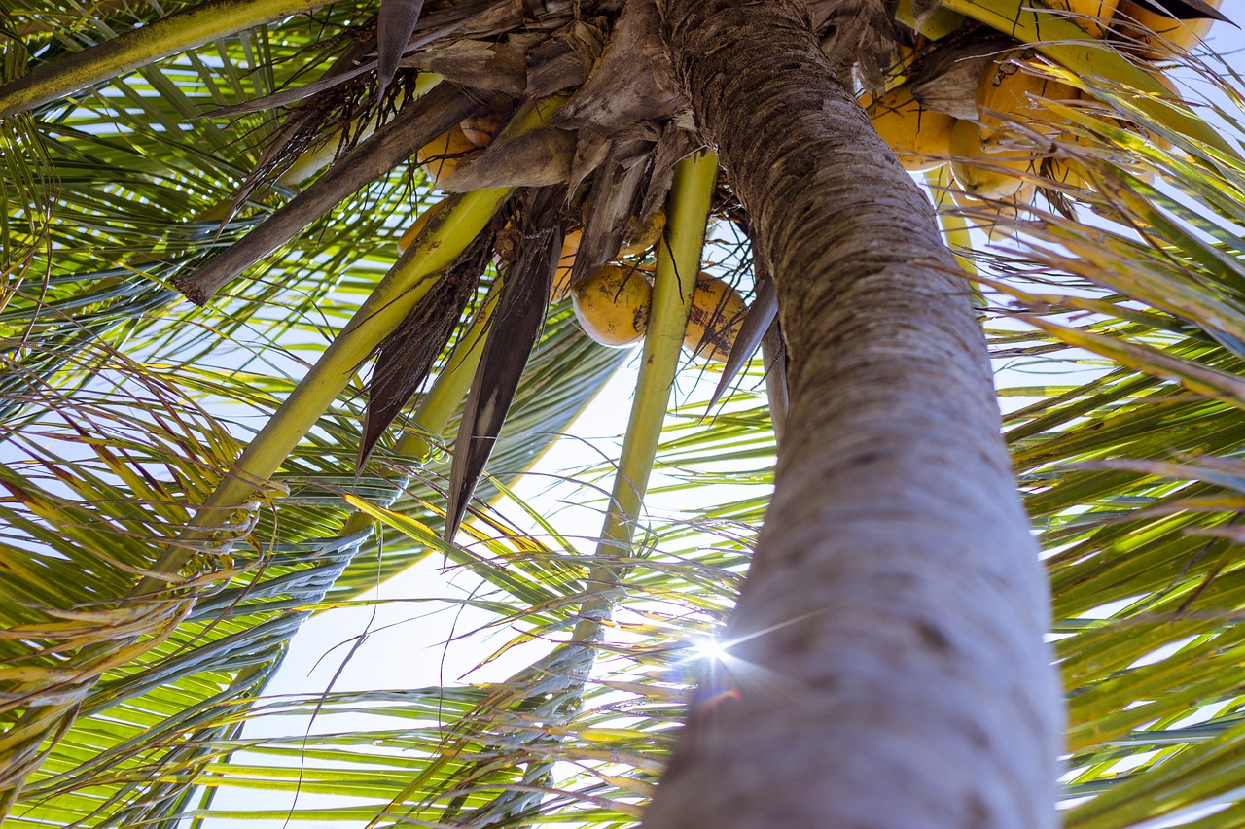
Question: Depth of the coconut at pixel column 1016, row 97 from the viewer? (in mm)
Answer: 2618 millimetres.

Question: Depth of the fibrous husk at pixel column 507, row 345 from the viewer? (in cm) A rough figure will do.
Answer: 270 centimetres.

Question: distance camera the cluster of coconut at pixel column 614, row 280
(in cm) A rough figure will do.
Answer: 310 centimetres.

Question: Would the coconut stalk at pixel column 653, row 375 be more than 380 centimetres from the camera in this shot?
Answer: No.

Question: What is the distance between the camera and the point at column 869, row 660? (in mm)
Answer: 1304 millimetres.

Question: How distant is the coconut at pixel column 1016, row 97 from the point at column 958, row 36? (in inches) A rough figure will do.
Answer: 14 inches.

